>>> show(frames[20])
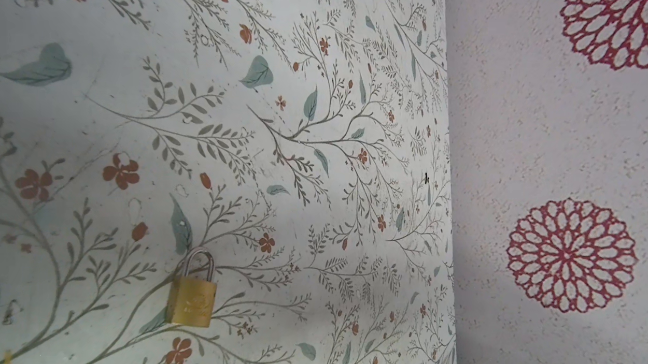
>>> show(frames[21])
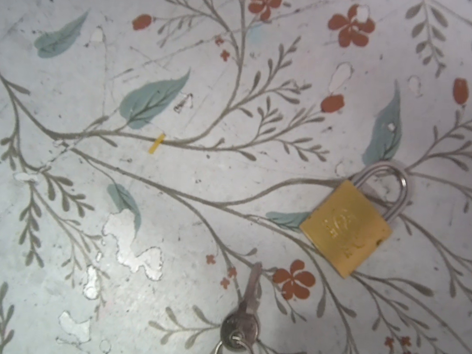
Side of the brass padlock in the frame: right.
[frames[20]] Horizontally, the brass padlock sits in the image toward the left.
